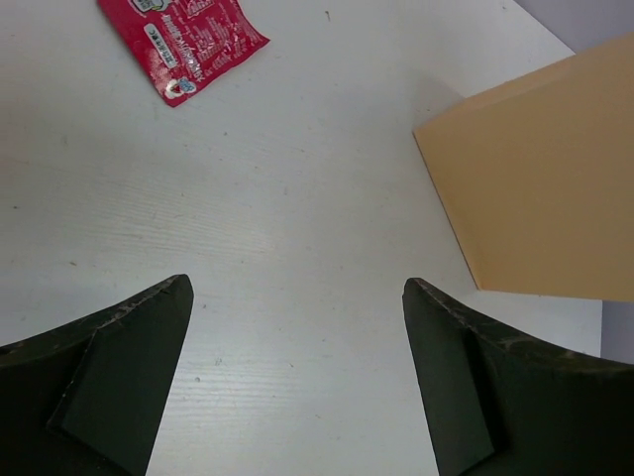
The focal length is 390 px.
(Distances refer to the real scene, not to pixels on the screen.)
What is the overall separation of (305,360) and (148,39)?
0.283m

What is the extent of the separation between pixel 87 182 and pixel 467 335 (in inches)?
10.32

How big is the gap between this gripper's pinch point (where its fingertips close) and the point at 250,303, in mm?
180

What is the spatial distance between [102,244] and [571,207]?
37.7cm

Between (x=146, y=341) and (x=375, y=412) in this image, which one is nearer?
(x=146, y=341)

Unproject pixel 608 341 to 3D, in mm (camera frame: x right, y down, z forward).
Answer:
(503, 168, 647)

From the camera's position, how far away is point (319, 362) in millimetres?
354

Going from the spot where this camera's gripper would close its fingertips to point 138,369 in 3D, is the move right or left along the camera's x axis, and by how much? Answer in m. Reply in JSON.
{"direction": "left", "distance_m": 0.042}

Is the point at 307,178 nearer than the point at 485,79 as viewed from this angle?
Yes

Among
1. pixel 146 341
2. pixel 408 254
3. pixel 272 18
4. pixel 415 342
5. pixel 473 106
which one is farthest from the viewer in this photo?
pixel 408 254

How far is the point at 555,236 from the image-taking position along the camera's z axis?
14.17 inches

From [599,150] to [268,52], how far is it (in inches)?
10.93

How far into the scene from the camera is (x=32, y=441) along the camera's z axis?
0.224 feet

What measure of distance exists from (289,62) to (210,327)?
9.40 inches

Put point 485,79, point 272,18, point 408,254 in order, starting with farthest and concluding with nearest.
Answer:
1. point 485,79
2. point 408,254
3. point 272,18

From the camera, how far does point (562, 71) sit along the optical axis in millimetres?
292

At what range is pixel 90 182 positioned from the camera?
0.263 m

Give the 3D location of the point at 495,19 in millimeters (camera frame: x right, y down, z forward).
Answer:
(247, -295, 511)

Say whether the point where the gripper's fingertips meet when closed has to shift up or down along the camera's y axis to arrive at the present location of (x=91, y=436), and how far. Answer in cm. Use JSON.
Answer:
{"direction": "down", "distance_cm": 2.6}

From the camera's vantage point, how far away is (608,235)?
0.323m

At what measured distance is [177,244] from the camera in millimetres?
292

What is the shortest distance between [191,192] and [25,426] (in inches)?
9.72

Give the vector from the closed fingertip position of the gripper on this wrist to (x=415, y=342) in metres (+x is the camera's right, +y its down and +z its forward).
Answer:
(0.042, 0.018, -0.016)

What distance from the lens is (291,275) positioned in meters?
0.341

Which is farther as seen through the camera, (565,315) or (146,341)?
(565,315)

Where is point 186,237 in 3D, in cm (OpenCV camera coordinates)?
(-9.3, -0.3, 29.6)

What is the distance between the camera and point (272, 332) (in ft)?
1.084
